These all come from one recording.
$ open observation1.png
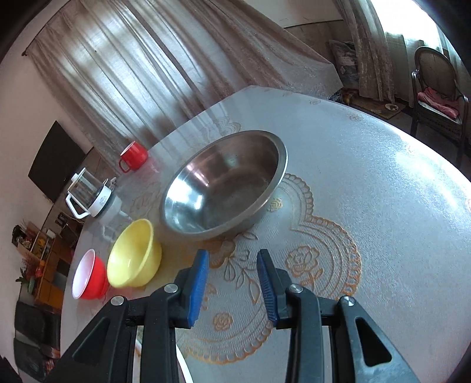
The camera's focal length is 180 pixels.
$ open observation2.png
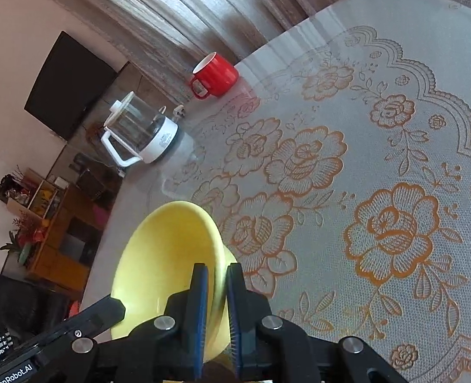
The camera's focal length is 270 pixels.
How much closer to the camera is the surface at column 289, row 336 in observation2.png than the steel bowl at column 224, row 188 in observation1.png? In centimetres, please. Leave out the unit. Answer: 18.9
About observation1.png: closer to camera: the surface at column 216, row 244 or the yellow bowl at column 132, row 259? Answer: surface at column 216, row 244
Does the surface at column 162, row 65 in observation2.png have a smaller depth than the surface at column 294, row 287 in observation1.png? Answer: No
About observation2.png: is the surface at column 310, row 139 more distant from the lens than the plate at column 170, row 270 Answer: Yes
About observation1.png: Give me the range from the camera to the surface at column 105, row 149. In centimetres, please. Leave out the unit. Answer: 149.1
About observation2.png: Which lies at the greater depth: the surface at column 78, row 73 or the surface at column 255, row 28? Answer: surface at column 78, row 73
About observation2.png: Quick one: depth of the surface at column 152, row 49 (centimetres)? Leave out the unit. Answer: 160.8
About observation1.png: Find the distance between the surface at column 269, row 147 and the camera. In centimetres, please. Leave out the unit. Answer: 20.1
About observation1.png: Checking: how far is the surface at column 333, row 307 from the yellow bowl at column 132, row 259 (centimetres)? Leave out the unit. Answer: 30.1
